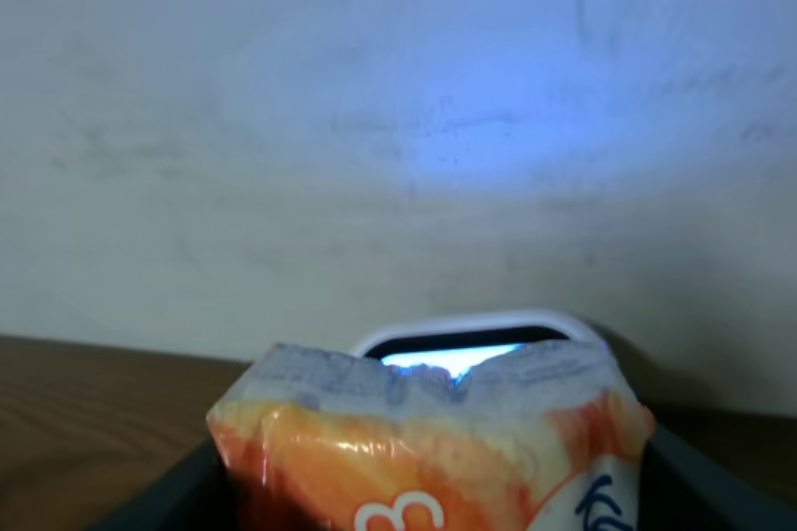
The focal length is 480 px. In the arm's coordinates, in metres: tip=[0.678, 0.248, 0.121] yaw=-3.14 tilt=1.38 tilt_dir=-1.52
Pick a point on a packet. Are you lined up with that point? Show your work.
Packet: at (371, 447)
Where the gripper would land if it went straight down: (419, 439)
Offset right in the image ≈ 0.001 m
Offset up in the image ≈ -0.020 m
Image right, in the arm's axes = (cos(yaw), sin(yaw)) = (cos(-3.14), sin(-3.14)) = (-1.000, -0.002)
Image up, in the arm's axes = (-sin(yaw), cos(yaw)) = (0.002, -1.000)
Move = offset right · image right + offset up · image up = 0.001 · (-1.000, -0.002) + (-0.020) · (0.002, -1.000) = (-0.001, 0.020) m
New position = tip + move = (0.678, 0.248) + (-0.001, 0.020) = (0.677, 0.268) m
Length of the move = √((-0.001)² + 0.020²) = 0.02002 m
Lined up (within 0.02 m)? 0.02002 ≥ 0.02, so no
